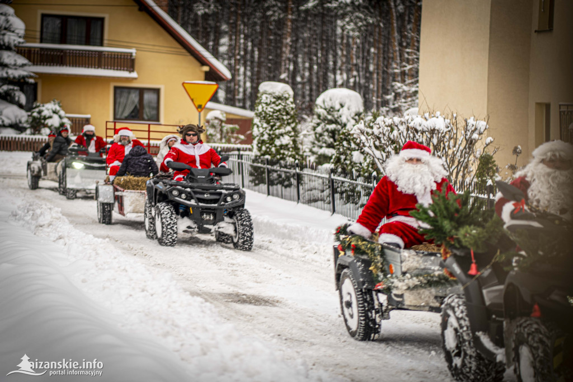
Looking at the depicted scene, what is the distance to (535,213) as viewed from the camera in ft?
13.1

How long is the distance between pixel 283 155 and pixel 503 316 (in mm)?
17298

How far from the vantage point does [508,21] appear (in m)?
15.5

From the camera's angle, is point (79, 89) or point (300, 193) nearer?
point (300, 193)

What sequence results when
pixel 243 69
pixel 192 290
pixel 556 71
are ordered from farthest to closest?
pixel 243 69 > pixel 556 71 > pixel 192 290

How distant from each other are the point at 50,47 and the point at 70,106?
9.32ft

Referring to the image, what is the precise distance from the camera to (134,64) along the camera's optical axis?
31.1 metres

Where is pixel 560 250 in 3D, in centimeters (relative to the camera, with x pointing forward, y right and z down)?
(364, 151, 33)

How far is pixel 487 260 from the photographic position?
4.29 metres

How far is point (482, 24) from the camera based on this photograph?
1575cm

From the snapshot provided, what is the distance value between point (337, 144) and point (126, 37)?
1876 cm

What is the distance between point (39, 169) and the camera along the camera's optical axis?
18.2m

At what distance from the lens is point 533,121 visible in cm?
1505

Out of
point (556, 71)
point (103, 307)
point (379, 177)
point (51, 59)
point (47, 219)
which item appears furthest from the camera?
point (51, 59)

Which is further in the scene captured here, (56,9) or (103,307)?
(56,9)

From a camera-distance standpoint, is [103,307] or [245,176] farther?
[245,176]

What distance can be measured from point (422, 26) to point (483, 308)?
15.6 metres

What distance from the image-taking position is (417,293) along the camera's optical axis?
193 inches

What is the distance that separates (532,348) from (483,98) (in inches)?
509

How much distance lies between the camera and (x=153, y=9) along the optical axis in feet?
98.4

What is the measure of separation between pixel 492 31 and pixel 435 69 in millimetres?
2493

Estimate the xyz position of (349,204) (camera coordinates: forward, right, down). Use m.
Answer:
(12.70, 1.21, 0.25)

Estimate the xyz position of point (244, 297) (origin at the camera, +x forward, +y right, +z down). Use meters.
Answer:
(7.12, -0.45, 1.14)
